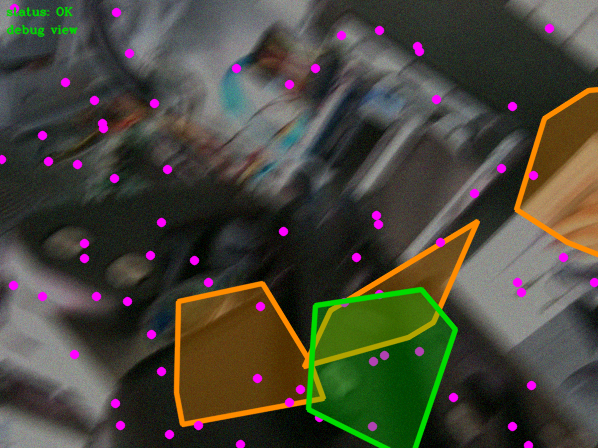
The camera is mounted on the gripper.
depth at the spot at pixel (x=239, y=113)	18.0 cm
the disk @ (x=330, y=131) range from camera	19.4 cm
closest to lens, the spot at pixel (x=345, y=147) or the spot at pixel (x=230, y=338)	The spot at pixel (x=230, y=338)
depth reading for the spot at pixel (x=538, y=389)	9.0 cm
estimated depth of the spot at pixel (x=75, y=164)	37.2 cm
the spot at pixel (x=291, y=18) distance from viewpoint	15.3 cm
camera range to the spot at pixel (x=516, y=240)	38.3 cm
